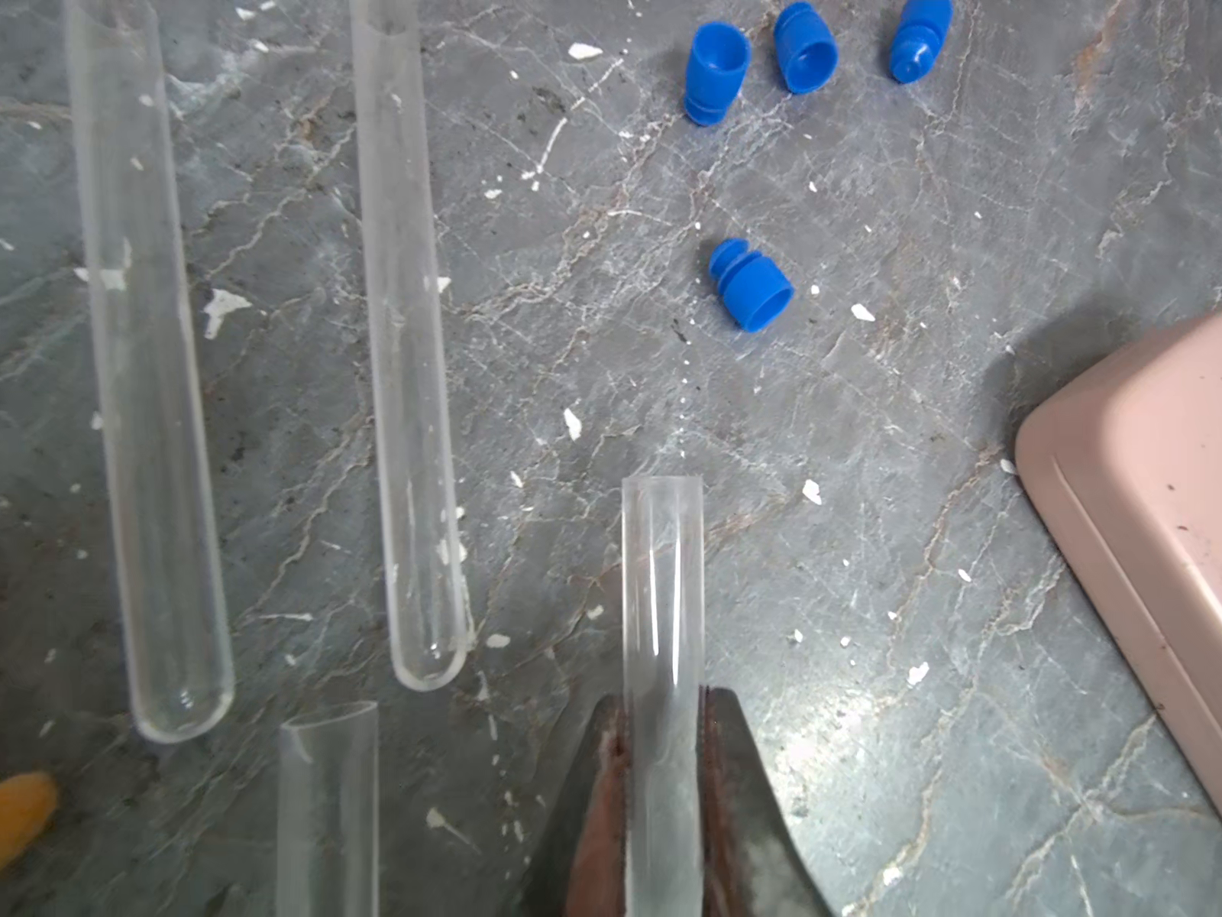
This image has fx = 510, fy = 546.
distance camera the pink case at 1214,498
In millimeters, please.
115 mm.

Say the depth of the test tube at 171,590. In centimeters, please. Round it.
10 cm.

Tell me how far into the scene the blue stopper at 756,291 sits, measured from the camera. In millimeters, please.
125 mm.

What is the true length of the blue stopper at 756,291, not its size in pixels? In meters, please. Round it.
0.02 m.

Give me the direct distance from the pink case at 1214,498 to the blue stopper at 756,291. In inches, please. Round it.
4 in.

